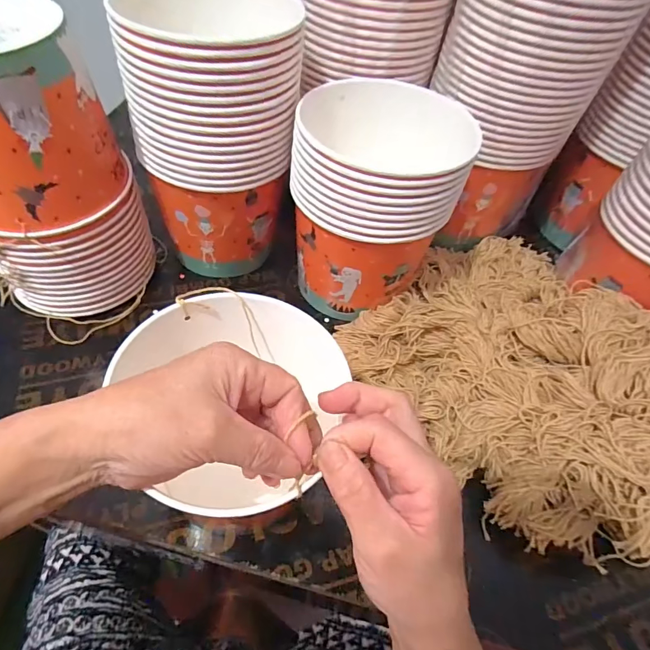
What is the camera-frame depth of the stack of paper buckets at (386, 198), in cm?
44.8
